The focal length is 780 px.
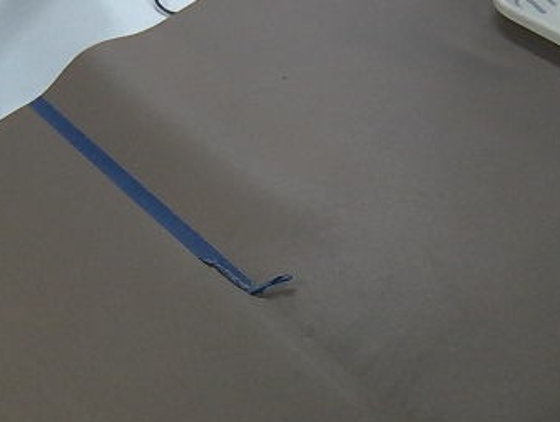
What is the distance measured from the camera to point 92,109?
513mm

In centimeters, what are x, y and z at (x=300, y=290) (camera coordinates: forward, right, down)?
(38.9, 1.0, 4.0)

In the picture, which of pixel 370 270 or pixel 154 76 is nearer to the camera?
pixel 370 270

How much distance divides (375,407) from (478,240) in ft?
0.348

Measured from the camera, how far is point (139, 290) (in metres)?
0.408

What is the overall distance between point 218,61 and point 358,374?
0.256 meters

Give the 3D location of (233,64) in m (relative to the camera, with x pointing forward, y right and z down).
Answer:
(0.520, -0.030, -0.095)

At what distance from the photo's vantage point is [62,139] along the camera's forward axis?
49.9 centimetres

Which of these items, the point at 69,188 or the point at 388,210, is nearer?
the point at 388,210

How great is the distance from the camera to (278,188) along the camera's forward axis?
439mm

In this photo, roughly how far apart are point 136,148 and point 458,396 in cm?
25.1

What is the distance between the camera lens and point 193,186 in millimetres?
452

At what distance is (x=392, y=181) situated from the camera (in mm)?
427

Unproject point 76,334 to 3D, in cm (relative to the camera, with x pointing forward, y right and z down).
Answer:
(39.7, -10.2, 6.2)

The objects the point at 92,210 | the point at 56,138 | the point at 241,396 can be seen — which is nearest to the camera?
the point at 241,396

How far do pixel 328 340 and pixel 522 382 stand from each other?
0.092m

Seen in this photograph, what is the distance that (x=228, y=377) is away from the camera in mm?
364

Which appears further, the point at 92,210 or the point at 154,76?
the point at 154,76

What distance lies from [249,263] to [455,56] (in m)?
0.193

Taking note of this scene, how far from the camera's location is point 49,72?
2.362 ft

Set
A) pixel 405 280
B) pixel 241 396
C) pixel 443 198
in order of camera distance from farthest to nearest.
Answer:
pixel 443 198, pixel 405 280, pixel 241 396

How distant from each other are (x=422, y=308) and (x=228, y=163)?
0.153 m

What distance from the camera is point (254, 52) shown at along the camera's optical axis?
0.524 metres
